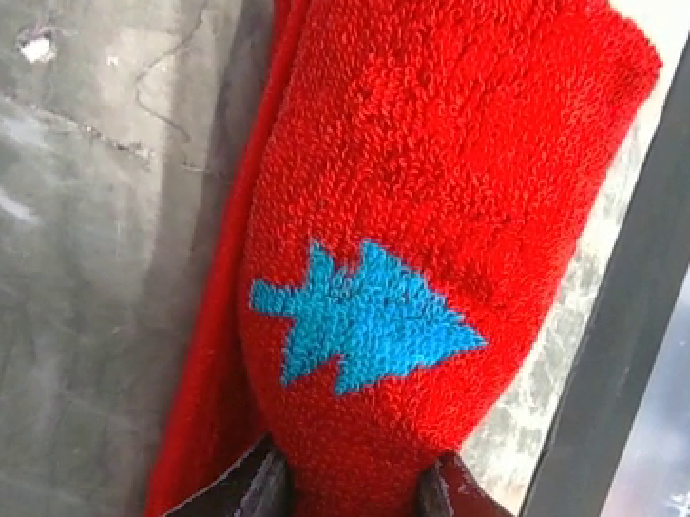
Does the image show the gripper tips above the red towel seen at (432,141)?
no
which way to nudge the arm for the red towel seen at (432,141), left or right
right
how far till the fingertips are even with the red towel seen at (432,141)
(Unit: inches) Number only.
0.4
